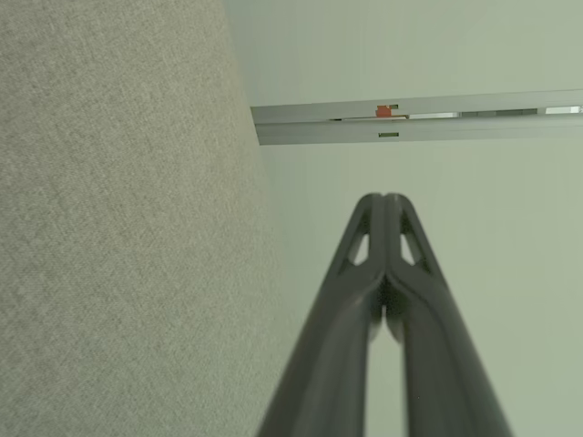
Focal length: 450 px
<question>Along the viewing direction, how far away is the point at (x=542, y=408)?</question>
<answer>around 41.3 inches</answer>
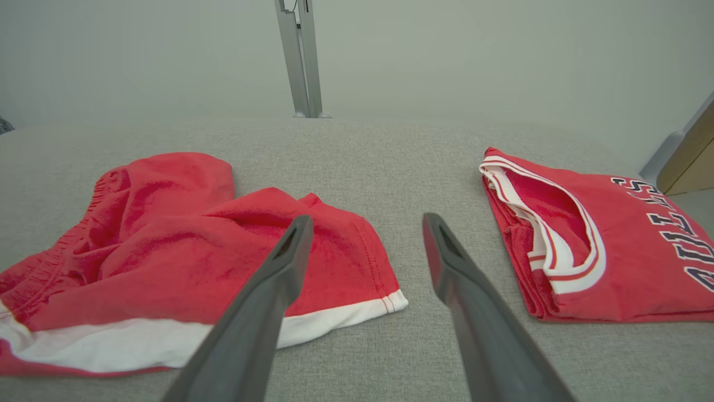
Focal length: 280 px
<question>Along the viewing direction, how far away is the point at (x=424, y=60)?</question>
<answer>around 24.6 inches</answer>
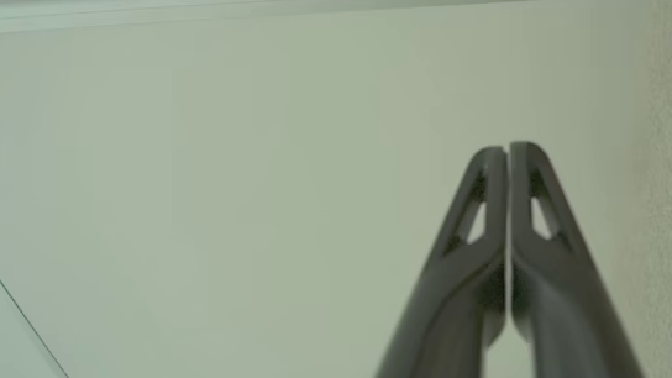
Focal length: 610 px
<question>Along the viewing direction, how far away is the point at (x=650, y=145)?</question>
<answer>around 14.5 inches</answer>
